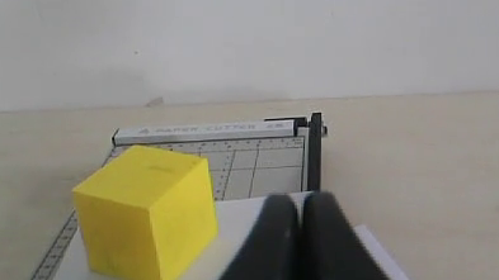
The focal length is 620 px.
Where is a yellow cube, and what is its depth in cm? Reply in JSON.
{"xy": [145, 208], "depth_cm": 36.4}
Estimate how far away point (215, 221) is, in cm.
42.8
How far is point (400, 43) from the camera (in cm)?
67.2
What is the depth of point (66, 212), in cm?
53.8
